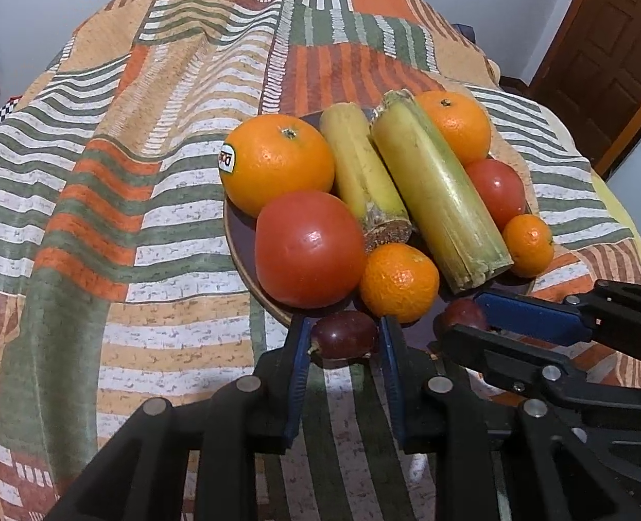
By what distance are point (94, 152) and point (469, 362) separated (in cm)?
25.1

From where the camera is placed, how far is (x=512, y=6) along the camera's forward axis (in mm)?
1078

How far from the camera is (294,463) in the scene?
11.1 centimetres

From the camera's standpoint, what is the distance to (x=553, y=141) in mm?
279

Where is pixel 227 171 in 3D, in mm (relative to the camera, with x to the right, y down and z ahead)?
(-46, -43, 146)

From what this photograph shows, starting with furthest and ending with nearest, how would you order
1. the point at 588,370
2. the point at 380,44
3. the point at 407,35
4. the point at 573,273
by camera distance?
the point at 407,35, the point at 380,44, the point at 573,273, the point at 588,370

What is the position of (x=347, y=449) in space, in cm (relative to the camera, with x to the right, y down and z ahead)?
(1.0, 8.0, 11.6)

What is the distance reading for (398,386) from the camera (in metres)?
0.080

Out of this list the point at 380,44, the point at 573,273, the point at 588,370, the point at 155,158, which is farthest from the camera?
the point at 380,44

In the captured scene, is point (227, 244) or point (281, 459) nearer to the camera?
point (281, 459)

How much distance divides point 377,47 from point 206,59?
0.196 m

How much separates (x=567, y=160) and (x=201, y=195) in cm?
34.5

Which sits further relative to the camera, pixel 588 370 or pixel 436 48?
pixel 436 48

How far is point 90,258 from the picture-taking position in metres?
0.143

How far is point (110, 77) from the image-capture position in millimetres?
247

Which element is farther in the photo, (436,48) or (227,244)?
(436,48)

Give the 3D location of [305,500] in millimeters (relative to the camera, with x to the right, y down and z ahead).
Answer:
(-9, 97, 101)

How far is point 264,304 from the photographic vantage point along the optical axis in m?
0.143

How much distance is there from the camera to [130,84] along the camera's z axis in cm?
22.1

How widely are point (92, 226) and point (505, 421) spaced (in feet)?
0.688

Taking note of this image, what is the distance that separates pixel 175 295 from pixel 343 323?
0.301 ft

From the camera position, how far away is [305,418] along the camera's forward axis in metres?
0.123

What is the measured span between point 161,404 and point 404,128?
15.6 cm
